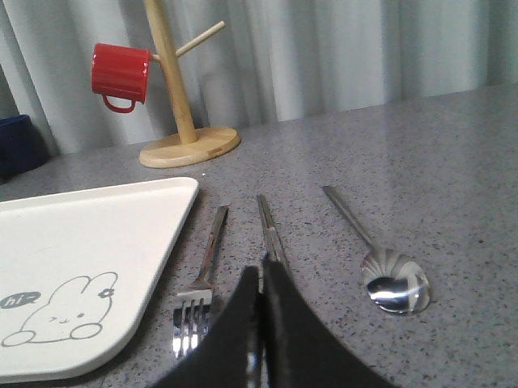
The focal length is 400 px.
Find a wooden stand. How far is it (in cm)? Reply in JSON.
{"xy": [193, 145], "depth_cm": 57.0}
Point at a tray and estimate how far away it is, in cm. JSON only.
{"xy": [85, 254], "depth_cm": 35.0}
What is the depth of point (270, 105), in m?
0.657
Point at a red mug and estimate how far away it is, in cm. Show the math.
Pixel: (119, 66)
Edge pixels: (92, 75), (146, 82)
Apparent size = √((146 − 92)² + (82 − 75)²) = 54 px
True size ≈ 6.7 cm
Depth = focal length × true size ÷ apparent size = 400 × 6.7 ÷ 54 = 49.6 cm
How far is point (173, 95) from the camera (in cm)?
55.3
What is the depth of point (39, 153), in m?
0.653
